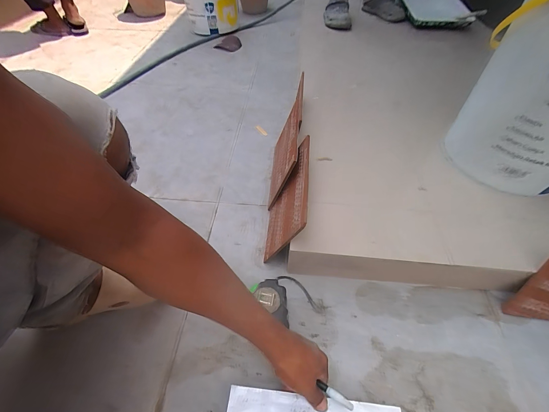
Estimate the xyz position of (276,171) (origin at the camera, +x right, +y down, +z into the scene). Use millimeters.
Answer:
(6, -87, 641)

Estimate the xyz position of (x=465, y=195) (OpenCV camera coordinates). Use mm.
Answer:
(419, -22, 568)

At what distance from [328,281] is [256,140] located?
0.515 meters

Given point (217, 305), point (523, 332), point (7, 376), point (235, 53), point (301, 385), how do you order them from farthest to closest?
point (235, 53) → point (523, 332) → point (7, 376) → point (301, 385) → point (217, 305)

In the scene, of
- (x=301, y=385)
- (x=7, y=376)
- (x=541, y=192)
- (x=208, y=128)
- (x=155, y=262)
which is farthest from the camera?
(x=208, y=128)

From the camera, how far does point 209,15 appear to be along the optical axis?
1.231 meters

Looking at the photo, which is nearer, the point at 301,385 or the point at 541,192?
the point at 301,385

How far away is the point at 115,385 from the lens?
0.439 metres

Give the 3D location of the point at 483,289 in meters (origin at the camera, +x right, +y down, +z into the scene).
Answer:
(0.428, 0.171, 0.529)

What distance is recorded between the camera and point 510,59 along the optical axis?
1.659ft

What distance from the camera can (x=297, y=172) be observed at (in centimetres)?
55.5

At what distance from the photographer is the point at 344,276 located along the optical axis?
54.9 centimetres

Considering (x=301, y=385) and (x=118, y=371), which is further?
(x=118, y=371)

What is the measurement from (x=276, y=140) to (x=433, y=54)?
1000 millimetres

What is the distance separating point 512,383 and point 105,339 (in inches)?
27.84

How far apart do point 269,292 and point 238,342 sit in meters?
0.104

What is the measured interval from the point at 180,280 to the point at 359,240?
0.337m

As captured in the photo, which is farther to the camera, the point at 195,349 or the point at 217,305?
the point at 195,349

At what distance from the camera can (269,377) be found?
1.454 feet

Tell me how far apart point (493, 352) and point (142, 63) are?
1.519 m

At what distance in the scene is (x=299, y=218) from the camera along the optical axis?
47.0 centimetres

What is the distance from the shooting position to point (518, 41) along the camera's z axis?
0.482 metres

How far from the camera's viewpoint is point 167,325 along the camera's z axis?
488 mm
